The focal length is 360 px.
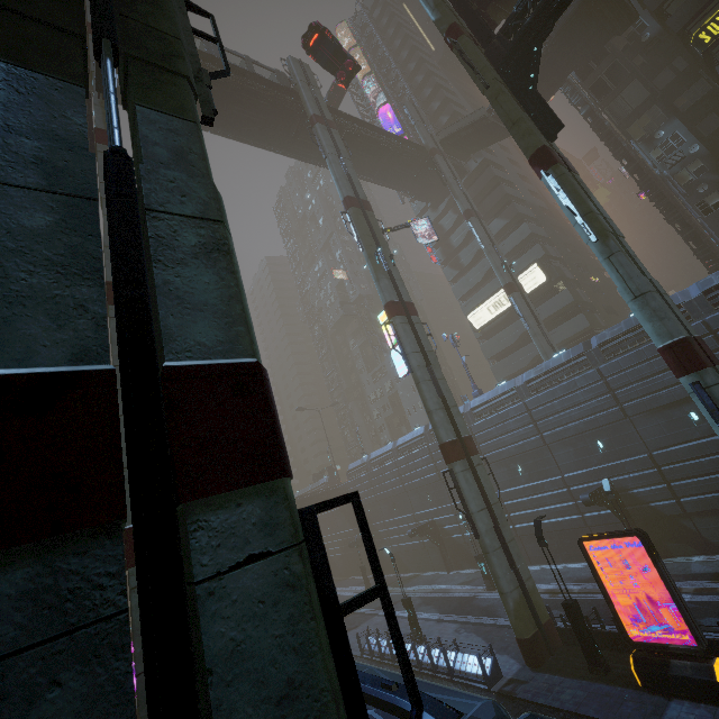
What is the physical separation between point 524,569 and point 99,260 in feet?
68.7

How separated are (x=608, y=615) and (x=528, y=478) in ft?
38.1

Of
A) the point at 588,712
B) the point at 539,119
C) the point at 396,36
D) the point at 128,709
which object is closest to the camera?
the point at 128,709

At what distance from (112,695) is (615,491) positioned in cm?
2914

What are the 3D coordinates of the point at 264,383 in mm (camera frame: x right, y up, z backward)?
(-883, -225, -3344)

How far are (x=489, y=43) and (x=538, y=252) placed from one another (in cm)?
2542

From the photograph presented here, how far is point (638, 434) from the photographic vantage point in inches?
906

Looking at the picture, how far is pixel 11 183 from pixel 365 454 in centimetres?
4929

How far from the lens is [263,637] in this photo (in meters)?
2.45

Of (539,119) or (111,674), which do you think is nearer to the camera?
(111,674)

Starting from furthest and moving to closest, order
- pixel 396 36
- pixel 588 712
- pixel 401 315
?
pixel 396 36 → pixel 401 315 → pixel 588 712

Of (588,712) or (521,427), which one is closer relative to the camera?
(588,712)

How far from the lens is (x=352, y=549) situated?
1969 inches

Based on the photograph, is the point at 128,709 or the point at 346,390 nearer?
the point at 128,709

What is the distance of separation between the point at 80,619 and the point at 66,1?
6689 millimetres

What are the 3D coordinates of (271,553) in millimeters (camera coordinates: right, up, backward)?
(-666, -1463, -2715)

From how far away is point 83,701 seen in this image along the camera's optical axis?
1.92 metres

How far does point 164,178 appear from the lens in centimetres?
391

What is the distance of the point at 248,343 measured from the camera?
11.4 feet

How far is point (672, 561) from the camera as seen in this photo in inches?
840

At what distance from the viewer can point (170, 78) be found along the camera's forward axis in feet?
15.9

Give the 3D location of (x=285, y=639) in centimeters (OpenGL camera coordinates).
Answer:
(-51, -195, -251)

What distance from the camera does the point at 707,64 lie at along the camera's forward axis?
90.2ft
